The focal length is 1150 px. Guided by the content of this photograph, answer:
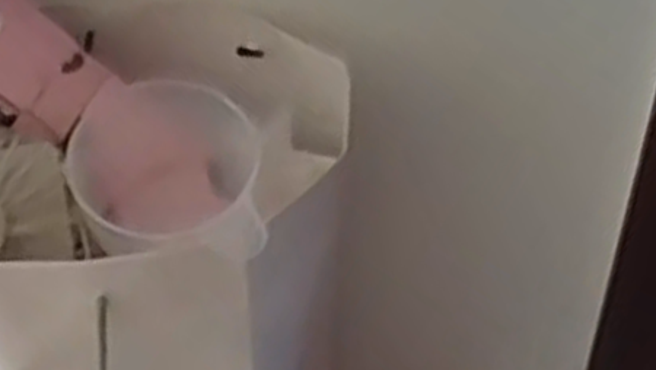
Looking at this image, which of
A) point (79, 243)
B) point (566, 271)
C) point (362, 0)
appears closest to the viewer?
point (79, 243)

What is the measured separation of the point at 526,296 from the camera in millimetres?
687

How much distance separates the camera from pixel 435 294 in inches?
27.03

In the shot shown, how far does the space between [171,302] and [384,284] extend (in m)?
0.255

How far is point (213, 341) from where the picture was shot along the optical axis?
18.19 inches

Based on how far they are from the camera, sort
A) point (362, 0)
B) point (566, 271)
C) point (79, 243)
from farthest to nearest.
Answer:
point (566, 271) → point (362, 0) → point (79, 243)

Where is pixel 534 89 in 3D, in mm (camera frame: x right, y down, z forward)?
(108, -50, 616)

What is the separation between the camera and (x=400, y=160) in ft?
2.103

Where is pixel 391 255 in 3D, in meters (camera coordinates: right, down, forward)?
(0.037, 0.041, 0.672)

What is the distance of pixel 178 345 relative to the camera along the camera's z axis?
1.502 ft

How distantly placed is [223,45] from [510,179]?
18.6 cm

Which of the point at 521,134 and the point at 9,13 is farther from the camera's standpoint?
the point at 521,134

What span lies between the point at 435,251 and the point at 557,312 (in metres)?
0.085

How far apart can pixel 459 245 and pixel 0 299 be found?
12.36 inches

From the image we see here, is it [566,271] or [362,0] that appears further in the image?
[566,271]

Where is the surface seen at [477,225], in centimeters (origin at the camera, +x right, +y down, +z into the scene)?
(8.6, 2.3, 66.5)

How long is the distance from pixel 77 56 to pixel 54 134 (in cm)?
3.7

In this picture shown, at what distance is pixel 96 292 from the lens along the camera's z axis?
1.426 ft

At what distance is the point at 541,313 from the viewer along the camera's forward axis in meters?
0.690

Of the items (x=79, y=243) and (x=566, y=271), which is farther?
(x=566, y=271)

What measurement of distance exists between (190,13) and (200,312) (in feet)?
0.565

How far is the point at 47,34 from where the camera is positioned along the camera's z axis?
514mm

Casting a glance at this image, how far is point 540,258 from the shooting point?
67.4cm
